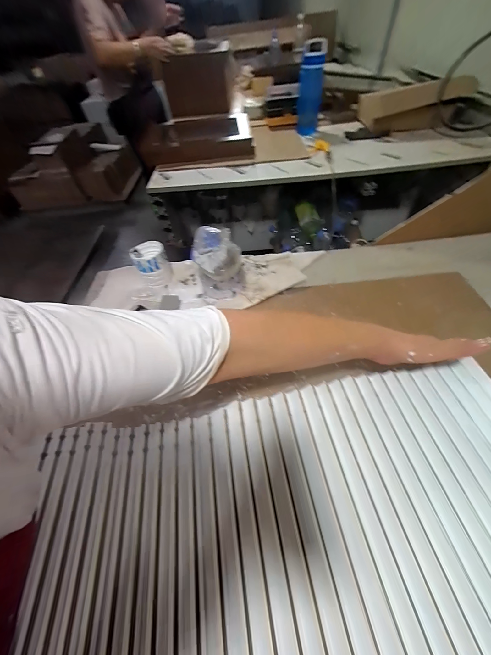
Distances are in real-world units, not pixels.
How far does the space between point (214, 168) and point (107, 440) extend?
1.141 m

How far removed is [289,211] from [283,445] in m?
1.324

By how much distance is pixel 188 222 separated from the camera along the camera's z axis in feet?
4.662

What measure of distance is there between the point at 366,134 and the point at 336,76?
80.9 cm

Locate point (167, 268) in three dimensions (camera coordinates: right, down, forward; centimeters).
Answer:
(-17.7, -13.5, 55.5)

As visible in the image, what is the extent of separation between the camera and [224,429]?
1.095 ft

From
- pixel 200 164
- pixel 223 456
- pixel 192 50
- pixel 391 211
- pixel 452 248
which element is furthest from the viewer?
pixel 192 50

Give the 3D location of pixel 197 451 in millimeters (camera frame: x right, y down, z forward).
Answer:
(-63, 163, 322)

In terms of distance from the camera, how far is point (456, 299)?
469 millimetres

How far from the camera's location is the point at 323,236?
3.877 feet

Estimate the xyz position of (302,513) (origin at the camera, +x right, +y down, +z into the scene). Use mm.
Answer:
(66, 217, 285)

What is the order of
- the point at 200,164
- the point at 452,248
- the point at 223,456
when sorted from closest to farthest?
1. the point at 223,456
2. the point at 452,248
3. the point at 200,164

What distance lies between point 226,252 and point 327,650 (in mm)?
526

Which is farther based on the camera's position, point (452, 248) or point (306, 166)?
point (306, 166)

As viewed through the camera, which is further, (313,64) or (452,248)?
(313,64)

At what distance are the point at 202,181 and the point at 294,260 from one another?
0.673 m

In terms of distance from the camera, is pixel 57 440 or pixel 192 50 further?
pixel 192 50

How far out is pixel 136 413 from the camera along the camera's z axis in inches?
15.29

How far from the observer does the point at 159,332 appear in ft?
0.644

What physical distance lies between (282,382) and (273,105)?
1.510m

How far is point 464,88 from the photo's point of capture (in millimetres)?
947

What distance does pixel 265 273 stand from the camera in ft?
1.875

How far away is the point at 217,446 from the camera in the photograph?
0.325m
